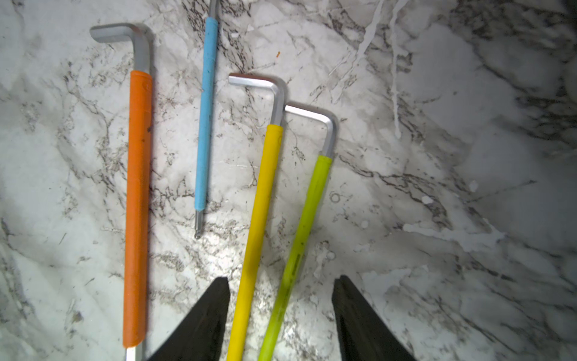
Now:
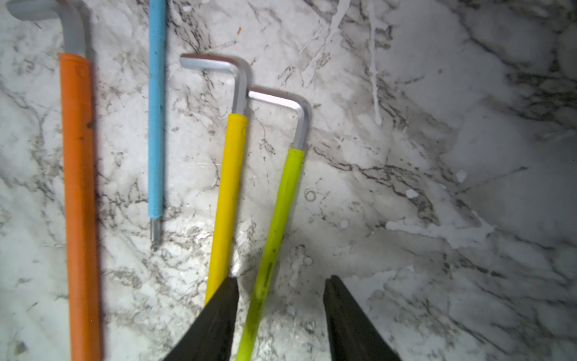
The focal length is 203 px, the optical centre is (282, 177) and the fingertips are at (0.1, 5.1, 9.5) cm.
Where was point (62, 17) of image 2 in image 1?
[134, 41]
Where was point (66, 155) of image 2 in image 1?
[130, 153]
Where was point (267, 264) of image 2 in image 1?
[295, 255]
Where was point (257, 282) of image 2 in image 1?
[286, 271]
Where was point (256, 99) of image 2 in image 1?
[290, 112]
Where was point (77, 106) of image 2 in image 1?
[142, 113]
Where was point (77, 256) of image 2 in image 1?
[133, 240]
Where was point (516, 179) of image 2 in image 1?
[525, 191]
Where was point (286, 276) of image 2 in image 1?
[311, 268]
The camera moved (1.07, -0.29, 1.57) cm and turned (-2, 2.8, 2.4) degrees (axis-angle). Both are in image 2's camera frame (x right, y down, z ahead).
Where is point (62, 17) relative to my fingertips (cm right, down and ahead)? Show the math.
Same point in image 1: (134, 41)
Lens distortion: small
Without the rotation = (134, 41) rotated by (2, -2.8, -2.4) degrees = (108, 32)
Shift in x = 108 - 62 = 46 px
Pixels from centre = 108 - 282 = -174 px
Depth = (focal length * move right - pixels from centre * move ahead) / shift = (203 * 1.07 - (-174) * 1.57) / 46 = (217.21 - (-273.18)) / 46 = 490.39 / 46 = 10.7 cm
Right of the camera ~ -11.7 cm
Down from the camera ~ -7.9 cm
From the fingertips = (right, down, depth) - fingertips = (-11.7, -7.9, 10.7) - (0.1, 5.1, 9.5) = (-11.8, -13.0, 1.2) cm
Between the fingers? no
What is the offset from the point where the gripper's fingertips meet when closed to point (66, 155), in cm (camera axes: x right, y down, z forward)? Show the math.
Same point in image 1: (130, 153)
Lens distortion: small
Without the rotation = (130, 153) rotated by (2, -2.8, -2.4) degrees = (112, 152)
Shift in x = 112 - 66 = 46 px
Pixels from centre = 112 - 282 = -170 px
Depth = (focal length * move right - pixels from centre * move ahead) / shift = (203 * 1.07 - (-170) * 1.57) / 46 = (217.21 - (-266.9)) / 46 = 484.11 / 46 = 10.5 cm
Right of the camera = (x - centre x) * depth / focal length = (66 - 282) * 10.5 / 203 = -11.2 cm
Down from the camera = (y - centre y) * depth / focal length = (155 - 177) * 10.5 / 203 = -1.1 cm
From the fingertips = (right, down, depth) - fingertips = (-11.2, -1.1, 10.5) - (0.1, 5.1, 9.5) = (-11.3, -6.2, 1.0) cm
Between the fingers? no
